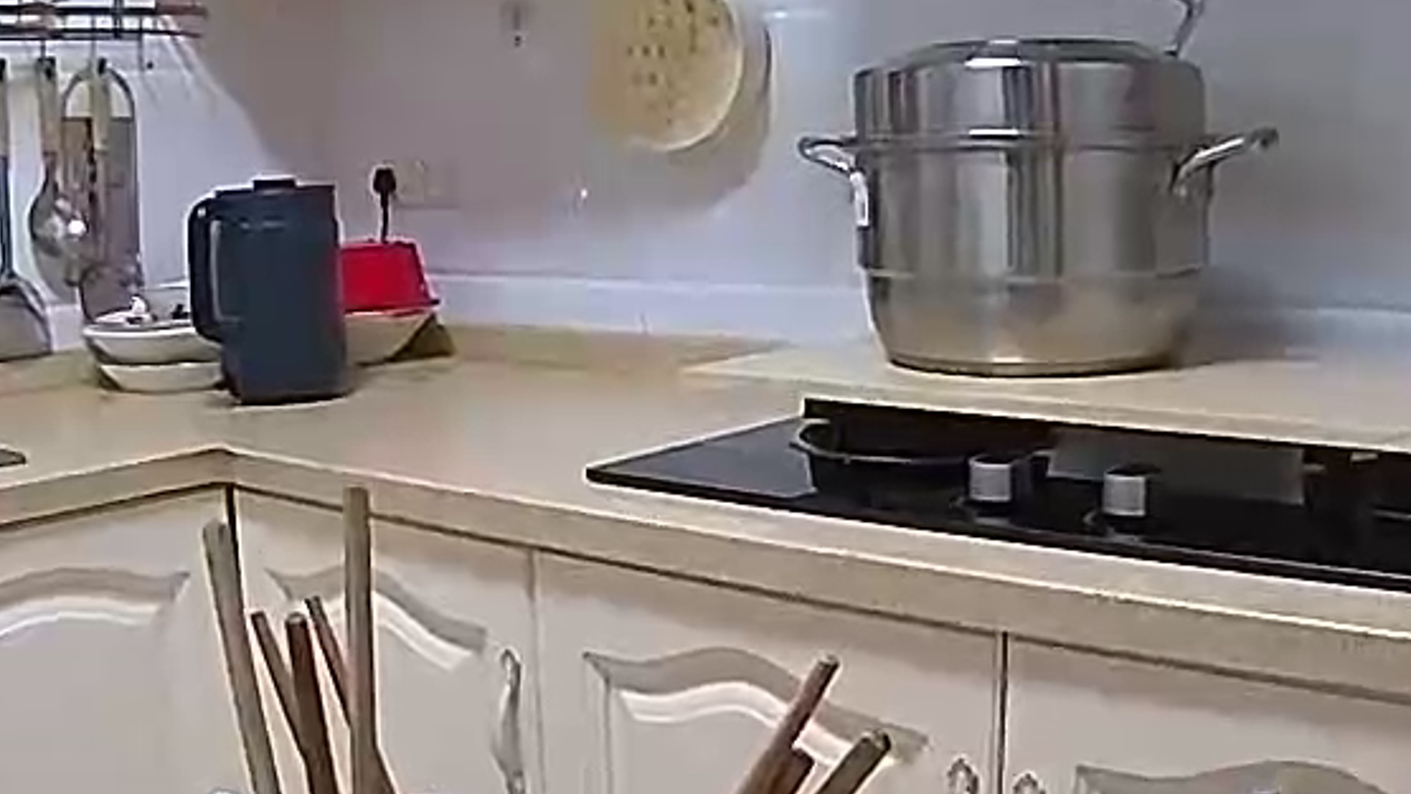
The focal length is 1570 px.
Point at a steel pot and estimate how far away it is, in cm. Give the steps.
Pixel: (1031, 178)
Edges: (868, 293), (1206, 112)
Size in pixels = √((1206 − 868)² + (293 − 112)²) = 383 px
True size ≈ 29.6 cm
Distance from the camera = focal length × true size ÷ size in pixels = 1570 × 29.6 ÷ 383 = 121.3 cm
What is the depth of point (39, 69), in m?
1.880
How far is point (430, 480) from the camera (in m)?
1.266
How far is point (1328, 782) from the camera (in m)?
0.777
